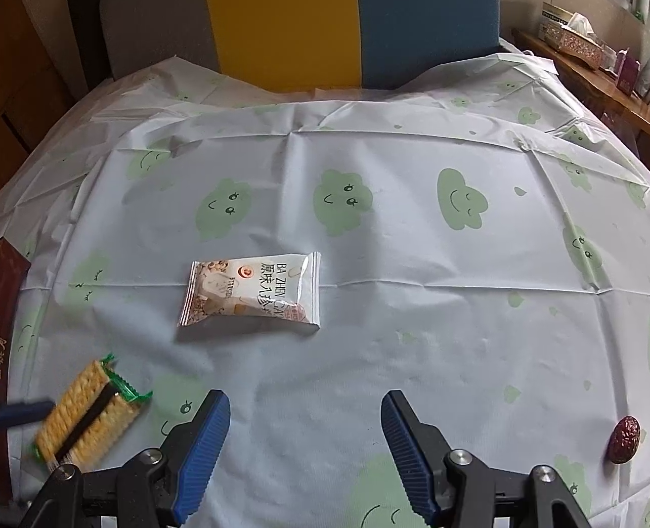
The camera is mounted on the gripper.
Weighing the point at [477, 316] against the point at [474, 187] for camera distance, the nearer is the point at [477, 316].
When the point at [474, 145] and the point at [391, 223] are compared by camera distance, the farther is the point at [474, 145].
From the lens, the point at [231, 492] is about 5.0 inches away.
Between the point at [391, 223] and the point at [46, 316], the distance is 11.7 inches.
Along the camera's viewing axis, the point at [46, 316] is 7.3 inches out.
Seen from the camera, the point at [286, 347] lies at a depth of 6.9 inches.
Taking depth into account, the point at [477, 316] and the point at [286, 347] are 4.8 inches apart.
